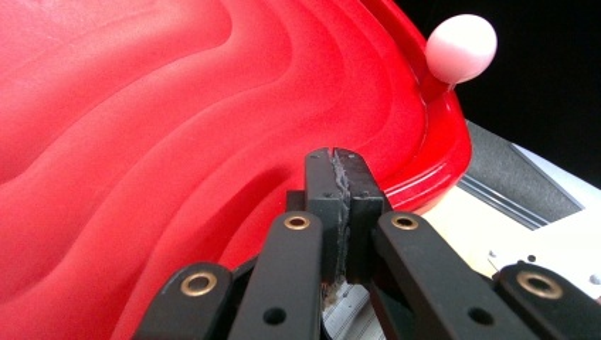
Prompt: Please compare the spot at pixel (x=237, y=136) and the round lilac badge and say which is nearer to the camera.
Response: Not in view

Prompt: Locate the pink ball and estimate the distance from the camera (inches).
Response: (x=459, y=48), 5.8 inches

